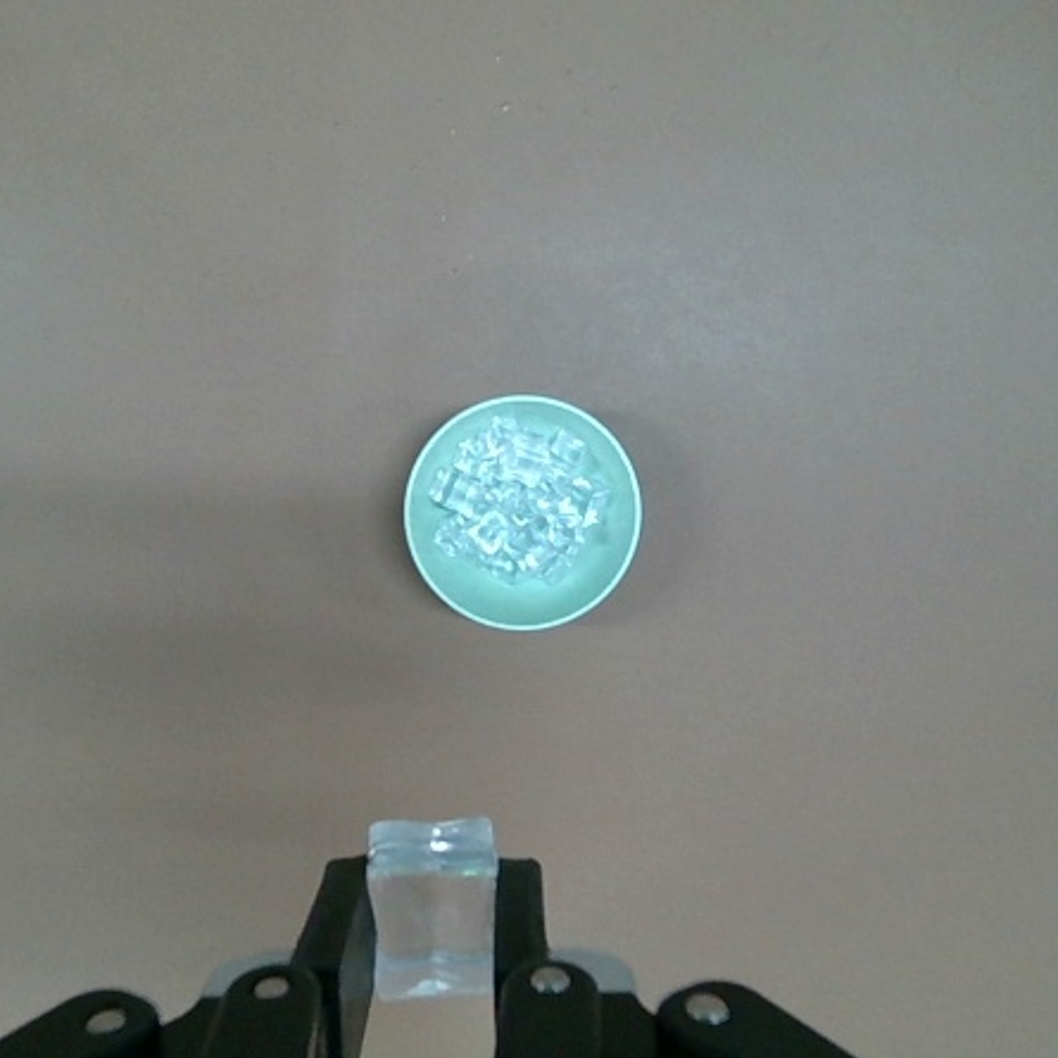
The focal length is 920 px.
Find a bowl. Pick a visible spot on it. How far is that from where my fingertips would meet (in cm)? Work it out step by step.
Where the fingertips would meet: pixel (432, 909), depth ≈ 16.4 cm
Bowl: pixel (521, 512), depth ≈ 55.0 cm
Ahead = object depth − fingertip depth = 55.0 − 16.4 = 38.6 cm
Right of the fingertips ≈ 2.8 cm
Down from the fingertips ≈ -9.7 cm
Distance = √(ahead² + right² + down²) = √(38.6² + 2.8² + (-9.7)²) = 39.9 cm
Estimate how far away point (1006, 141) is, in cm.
52.6
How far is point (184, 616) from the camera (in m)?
0.593
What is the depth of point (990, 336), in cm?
54.7
